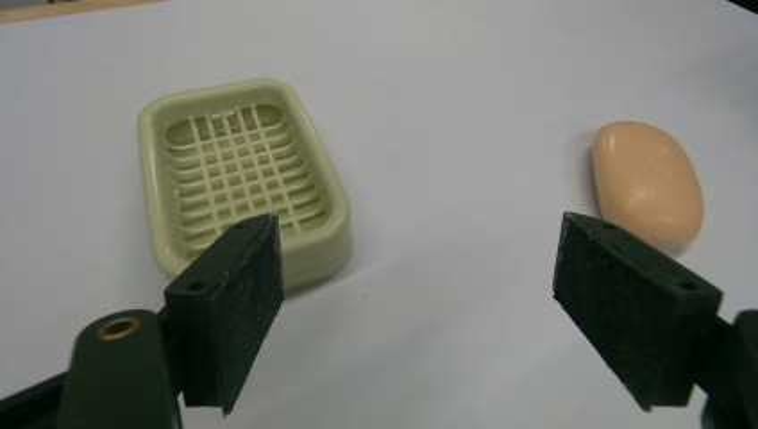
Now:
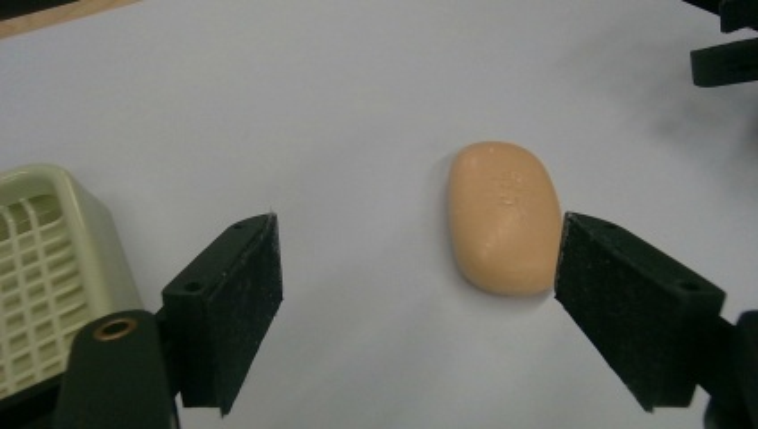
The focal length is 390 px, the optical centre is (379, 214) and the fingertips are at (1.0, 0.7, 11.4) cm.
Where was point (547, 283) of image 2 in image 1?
[688, 237]
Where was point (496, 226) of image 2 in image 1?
[646, 182]
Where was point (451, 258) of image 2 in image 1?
[596, 207]
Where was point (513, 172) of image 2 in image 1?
[658, 145]
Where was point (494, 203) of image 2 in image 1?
[643, 166]
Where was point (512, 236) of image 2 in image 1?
[658, 193]
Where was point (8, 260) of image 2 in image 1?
[243, 146]
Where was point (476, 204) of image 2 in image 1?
[624, 164]
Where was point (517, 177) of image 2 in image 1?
[662, 149]
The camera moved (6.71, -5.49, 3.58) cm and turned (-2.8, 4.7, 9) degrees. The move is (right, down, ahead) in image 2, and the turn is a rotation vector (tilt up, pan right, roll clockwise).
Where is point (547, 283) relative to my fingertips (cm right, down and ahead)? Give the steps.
Same point in image 1: (688, 237)
Lens distortion: small
With the camera's turn undone = (688, 237) rotated by (2.8, -4.7, -9) degrees = (638, 174)
Disparity in y = 174 - 283 = -109 px
Pixels from centre = 174 - 214 = -40 px
Depth = (focal length × move down - pixels from centre × move ahead) / disparity = (390 × (-5.49) - (-40) × 3.58) / (-109) = (-2141.1 - (-143.2)) / (-109) = -1997.9 / (-109) = 18.3 cm
Right of the camera = (x - centre x) × depth / focal length = (547 - 379) × 18.3 / 390 = 7.9 cm
Down from the camera = (y - centre y) × depth / focal length = (283 - 214) × 18.3 / 390 = 3.2 cm
Offset = (right, down, depth) - fingertips = (7.9, 3.2, 18.3) - (1.0, 0.7, 11.4) = (6.9, 2.5, 6.9) cm
Would the fingertips close on that exact spot? no
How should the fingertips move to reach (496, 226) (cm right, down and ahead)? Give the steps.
Same point in image 1: (646, 182)
Lens distortion: small
With the camera's turn undone = (646, 182) rotated by (2.8, -4.7, -9) degrees = (594, 128)
Disparity in x = 594 - 496 = 98 px
Pixels from centre = 594 - 379 = 215 px
Depth = (focal length × move right - pixels from centre × move ahead) / disparity = (390 × 6.71 - 215 × 3.58) / 98 = (2616.9 - 769.7) / 98 = 1847.2 / 98 = 18.8 cm
Right of the camera = (x - centre x) × depth / focal length = (496 - 379) × 18.8 / 390 = 5.6 cm
Down from the camera = (y - centre y) × depth / focal length = (226 - 214) × 18.8 / 390 = 0.6 cm
Offset = (right, down, depth) - fingertips = (5.6, 0.6, 18.8) - (1.0, 0.7, 11.4) = (4.6, -0.1, 7.4) cm
Would the fingertips close on that exact spot? no
